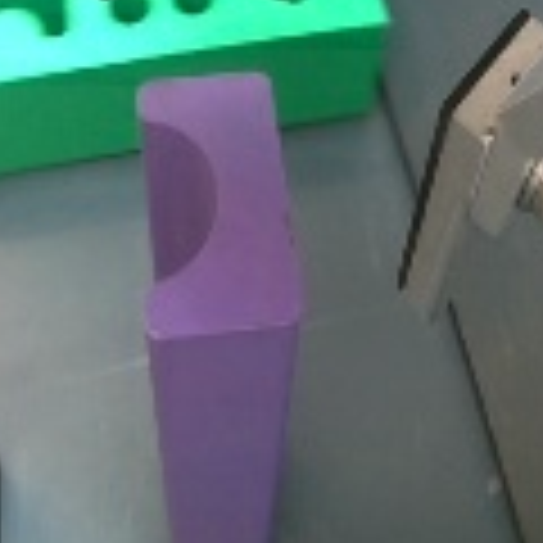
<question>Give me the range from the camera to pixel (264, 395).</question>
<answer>The z-distance from the camera to pixel (264, 395) is 17.6 cm.</answer>
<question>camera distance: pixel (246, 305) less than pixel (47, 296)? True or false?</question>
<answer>true</answer>
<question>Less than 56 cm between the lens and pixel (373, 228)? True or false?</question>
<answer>true</answer>
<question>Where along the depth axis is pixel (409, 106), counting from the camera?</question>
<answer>In this image, the depth of pixel (409, 106) is roughly 37.0 cm.</answer>
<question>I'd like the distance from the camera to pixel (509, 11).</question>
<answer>The distance from the camera to pixel (509, 11) comes out to 33.8 cm.</answer>
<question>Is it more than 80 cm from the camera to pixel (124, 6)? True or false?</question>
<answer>false</answer>
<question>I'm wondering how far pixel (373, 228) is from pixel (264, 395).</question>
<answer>distance from pixel (264, 395) to pixel (373, 228) is roughly 19.0 cm</answer>
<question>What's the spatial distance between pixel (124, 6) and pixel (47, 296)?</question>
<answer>The 3D distance between pixel (124, 6) and pixel (47, 296) comes to 11.7 cm.</answer>
